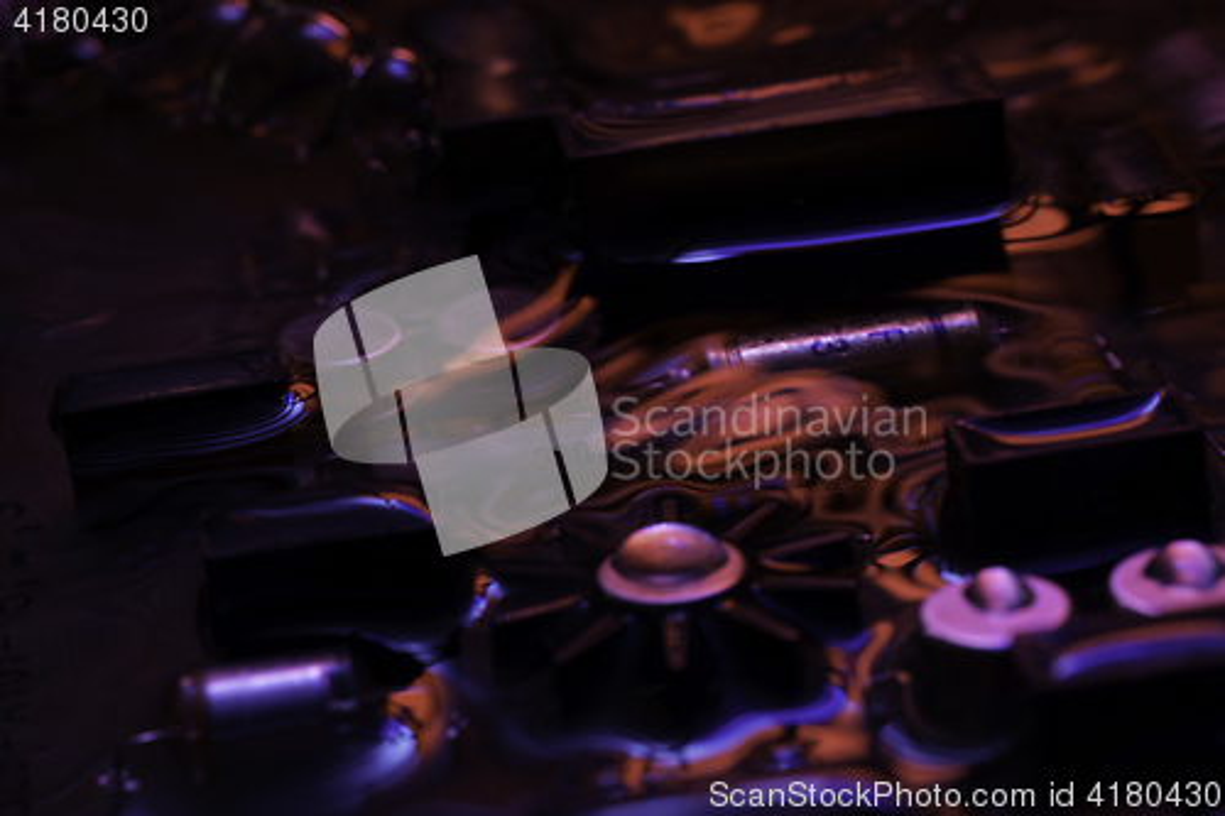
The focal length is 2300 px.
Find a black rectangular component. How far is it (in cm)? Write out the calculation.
Position in the image: (785, 165)
Edge pixels: (574, 185), (1005, 145)
Size in pixels = sqrt((1005 - 574)**2 + (185 - 145)**2) = 433 px
Real size ~ 3.0 cm
Depth = focal length * real size / size in pixels = 2300 * 3.0 / 433 = 15.9 cm
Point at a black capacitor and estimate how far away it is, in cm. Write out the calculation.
Position in the image: (1074, 483)
Edge pixels: (944, 506), (1206, 459)
Size in pixels = sqrt((1206 - 944)**2 + (506 - 459)**2) = 266 px
Real size ~ 1.5 cm
Depth = focal length * real size / size in pixels = 2300 * 1.5 / 266 = 13.0 cm
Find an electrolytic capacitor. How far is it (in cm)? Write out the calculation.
Position in the image: (275, 714)
Edge pixels: (177, 726), (383, 697)
Size in pixels = sqrt((383 - 177)**2 + (726 - 697)**2) = 208 px
Real size ~ 1.1 cm
Depth = focal length * real size / size in pixels = 2300 * 1.1 / 208 = 12.2 cm
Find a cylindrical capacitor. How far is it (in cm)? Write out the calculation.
Position in the image: (868, 346)
Edge pixels: (706, 356), (991, 336)
Size in pixels = sqrt((991 - 706)**2 + (356 - 336)**2) = 286 px
Real size ~ 1.8 cm
Depth = focal length * real size / size in pixels = 2300 * 1.8 / 286 = 14.5 cm
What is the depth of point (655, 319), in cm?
15.3
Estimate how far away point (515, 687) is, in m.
0.122
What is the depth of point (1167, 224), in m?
0.156
